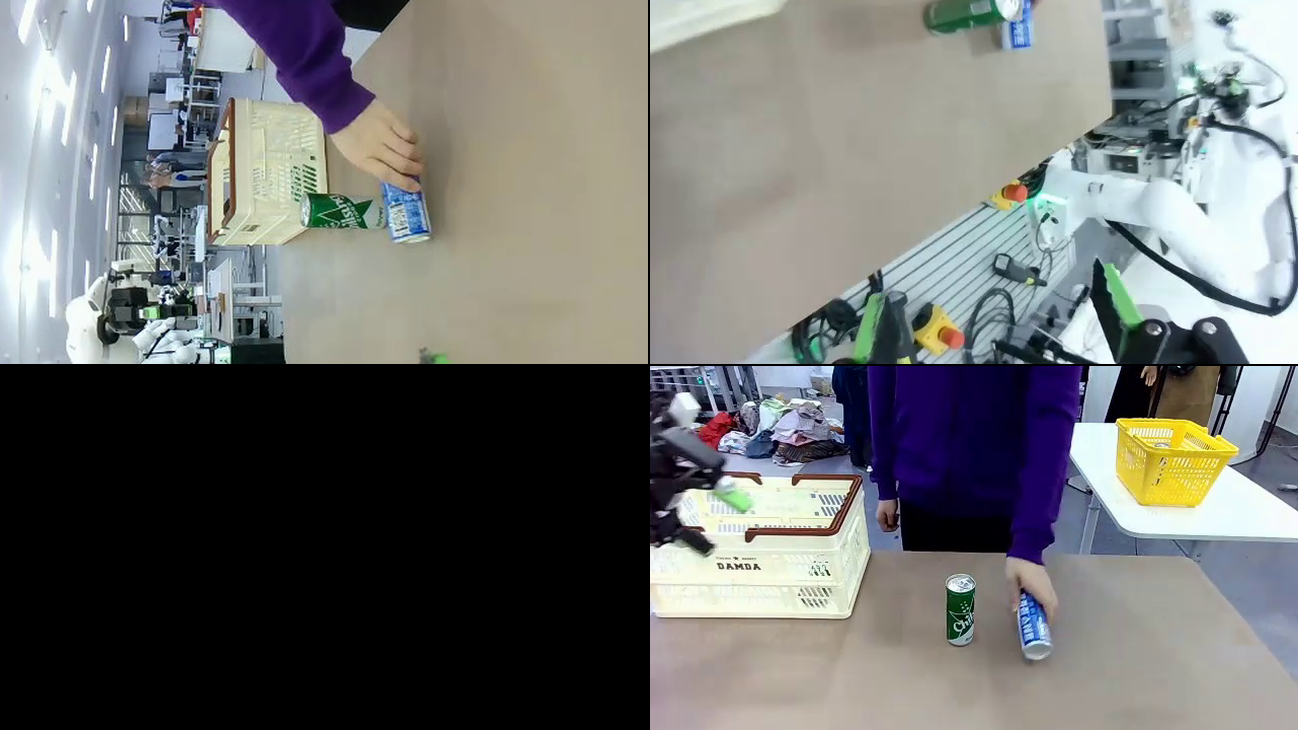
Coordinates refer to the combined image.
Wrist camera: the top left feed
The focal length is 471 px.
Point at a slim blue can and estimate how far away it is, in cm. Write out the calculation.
Position in the image: (408, 213)
Edges: (403, 190), (409, 242)
Size in the image = √((409 - 403)² + (242 - 190)²) = 52 px
True size ≈ 6.8 cm
Depth = focal length × true size / size in the image = 471 × 6.8 / 52 = 61.6 cm
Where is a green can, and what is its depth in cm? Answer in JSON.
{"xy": [336, 211], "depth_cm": 69.7}
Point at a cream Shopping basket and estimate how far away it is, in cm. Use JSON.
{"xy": [263, 172], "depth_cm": 90.7}
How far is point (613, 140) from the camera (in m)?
0.335
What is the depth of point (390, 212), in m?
0.627
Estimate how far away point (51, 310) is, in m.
3.680
